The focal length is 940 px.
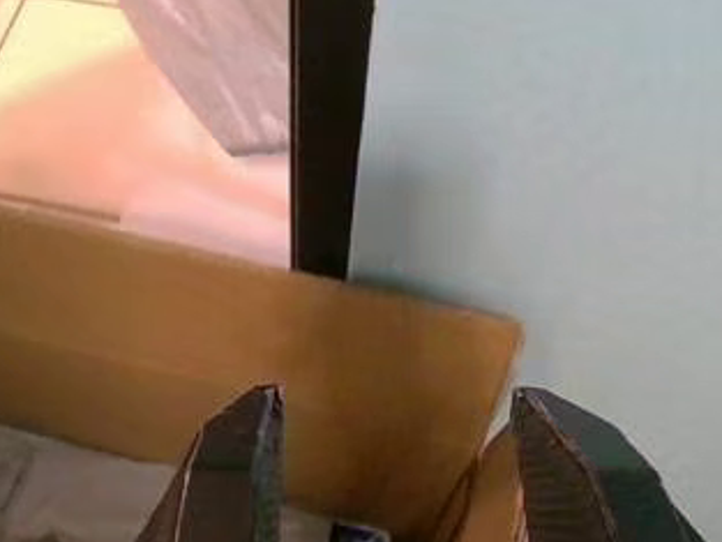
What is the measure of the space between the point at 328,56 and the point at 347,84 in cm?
1.3

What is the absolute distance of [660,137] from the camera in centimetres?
32.1

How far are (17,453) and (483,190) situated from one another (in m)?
0.424

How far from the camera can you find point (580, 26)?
0.284 m

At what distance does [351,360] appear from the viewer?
44.1 cm

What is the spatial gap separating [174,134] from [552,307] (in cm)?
66.8

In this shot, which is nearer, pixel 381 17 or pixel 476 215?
pixel 381 17

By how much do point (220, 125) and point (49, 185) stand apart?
0.269 metres

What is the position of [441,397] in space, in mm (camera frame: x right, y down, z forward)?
(38, 60, 446)

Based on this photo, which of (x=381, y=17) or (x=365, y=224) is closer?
(x=381, y=17)

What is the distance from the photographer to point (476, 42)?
0.972 feet

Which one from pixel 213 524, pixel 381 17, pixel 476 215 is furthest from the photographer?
pixel 476 215

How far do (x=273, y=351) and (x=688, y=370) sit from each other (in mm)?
198

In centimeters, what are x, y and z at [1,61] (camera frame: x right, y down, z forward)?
(-40.2, -23.4, 104.1)

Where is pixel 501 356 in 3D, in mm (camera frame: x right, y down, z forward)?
(62, 38, 417)

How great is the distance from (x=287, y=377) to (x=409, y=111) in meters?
0.180

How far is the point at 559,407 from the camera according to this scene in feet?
0.349

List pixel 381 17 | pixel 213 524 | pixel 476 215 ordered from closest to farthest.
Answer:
pixel 213 524, pixel 381 17, pixel 476 215

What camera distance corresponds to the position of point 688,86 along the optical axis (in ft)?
0.982

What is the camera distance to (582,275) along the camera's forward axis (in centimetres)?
39.7

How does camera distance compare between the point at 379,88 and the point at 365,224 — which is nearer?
the point at 379,88

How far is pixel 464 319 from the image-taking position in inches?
15.98

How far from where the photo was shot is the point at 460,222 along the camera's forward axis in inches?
14.89
